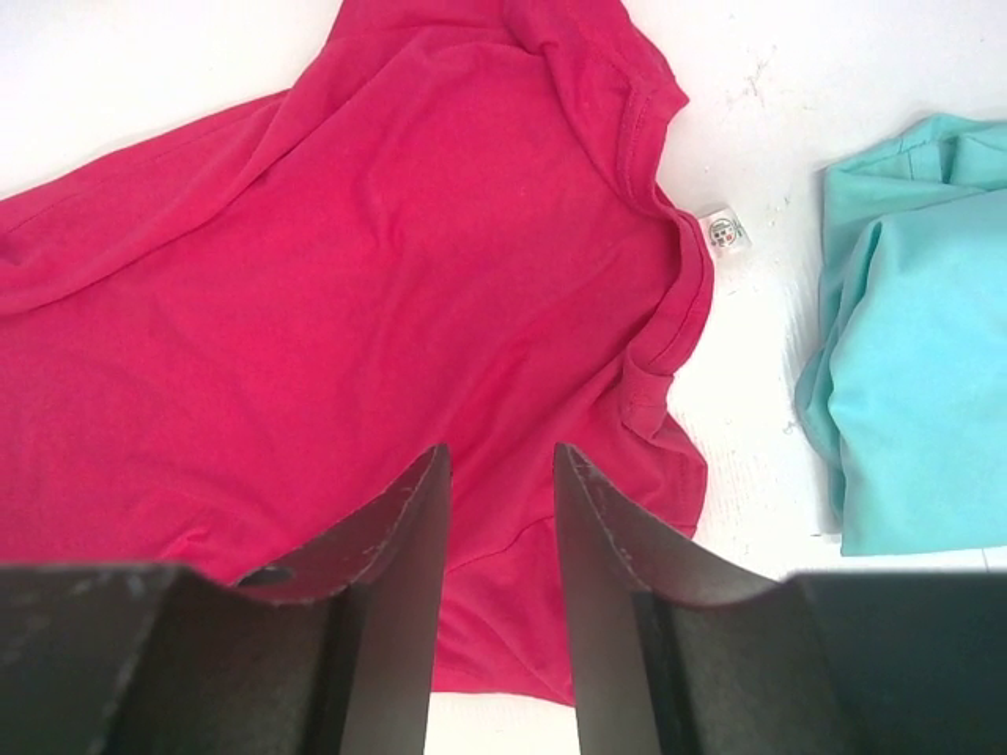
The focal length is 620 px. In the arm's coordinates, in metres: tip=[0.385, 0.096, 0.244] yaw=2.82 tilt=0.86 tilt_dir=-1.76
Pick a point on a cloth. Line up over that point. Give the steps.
Cloth: at (903, 389)
Going straight down, the gripper lands at: (561, 403)
Gap right in the picture ≈ 0.174 m
Gap up in the picture ≈ 0.010 m
Picture right, in the arm's axes = (cos(yaw), sin(yaw)) = (cos(2.82), sin(2.82)) = (-0.949, 0.316)
Picture up, in the arm's axes = (-sin(yaw), cos(yaw)) = (-0.316, -0.949)
Move = gap right * picture right + gap up * picture up = 0.174 * (-0.949, 0.316) + 0.010 * (-0.316, -0.949) = (-0.168, 0.045) m
Goal = tip + move = (0.385, 0.096) + (-0.168, 0.045) = (0.217, 0.141) m
Length of the move = sqrt((-0.168)^2 + 0.045^2) = 0.174 m
Lined up to begin with (within 0.02 m)? 0.174 >= 0.02, so no
